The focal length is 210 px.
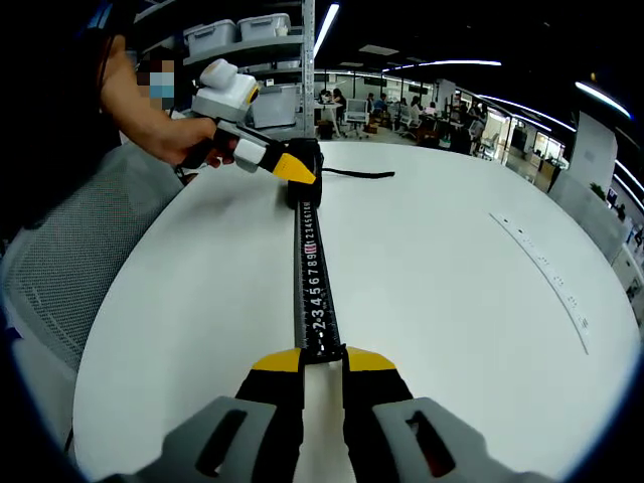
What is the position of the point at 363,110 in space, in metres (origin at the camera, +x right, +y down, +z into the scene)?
(0.751, -2.721, 3.499)

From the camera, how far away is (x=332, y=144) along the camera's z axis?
574mm

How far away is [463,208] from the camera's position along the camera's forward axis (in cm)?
29.4

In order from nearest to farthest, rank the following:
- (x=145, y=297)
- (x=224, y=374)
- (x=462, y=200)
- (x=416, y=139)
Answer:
1. (x=224, y=374)
2. (x=145, y=297)
3. (x=462, y=200)
4. (x=416, y=139)

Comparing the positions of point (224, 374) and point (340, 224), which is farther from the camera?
point (340, 224)

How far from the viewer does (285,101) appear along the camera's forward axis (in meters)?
0.991

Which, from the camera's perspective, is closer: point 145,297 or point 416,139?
point 145,297

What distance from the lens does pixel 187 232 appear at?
0.242 m

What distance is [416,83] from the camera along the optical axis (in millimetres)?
4375

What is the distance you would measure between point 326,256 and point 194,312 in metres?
0.135

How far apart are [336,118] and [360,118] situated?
1.819ft

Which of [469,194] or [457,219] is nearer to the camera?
[457,219]

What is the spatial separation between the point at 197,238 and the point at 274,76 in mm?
2511

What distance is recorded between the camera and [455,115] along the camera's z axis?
367.8cm

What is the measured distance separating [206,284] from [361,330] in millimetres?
145

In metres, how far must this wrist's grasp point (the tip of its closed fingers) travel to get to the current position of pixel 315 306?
0.032

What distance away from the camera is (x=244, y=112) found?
0.721ft

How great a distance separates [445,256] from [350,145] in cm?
47.7

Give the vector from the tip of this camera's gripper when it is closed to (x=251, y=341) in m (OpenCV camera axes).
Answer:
(-0.058, 0.006, 0.012)

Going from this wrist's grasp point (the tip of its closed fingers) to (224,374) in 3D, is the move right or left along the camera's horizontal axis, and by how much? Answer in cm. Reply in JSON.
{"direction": "left", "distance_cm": 7.3}

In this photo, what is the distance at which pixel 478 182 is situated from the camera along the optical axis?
0.407 m

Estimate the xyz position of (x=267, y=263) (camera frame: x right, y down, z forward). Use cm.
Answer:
(-5.6, 1.4, 20.1)

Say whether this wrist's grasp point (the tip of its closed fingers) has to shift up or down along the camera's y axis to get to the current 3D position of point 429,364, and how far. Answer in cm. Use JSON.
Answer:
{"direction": "down", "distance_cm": 2.0}

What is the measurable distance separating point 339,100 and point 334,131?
74.0 centimetres

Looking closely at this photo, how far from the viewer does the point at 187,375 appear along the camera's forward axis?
4.31 inches

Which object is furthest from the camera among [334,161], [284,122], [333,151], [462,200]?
[284,122]

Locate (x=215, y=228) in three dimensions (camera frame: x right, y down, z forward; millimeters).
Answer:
(-141, -25, 247)
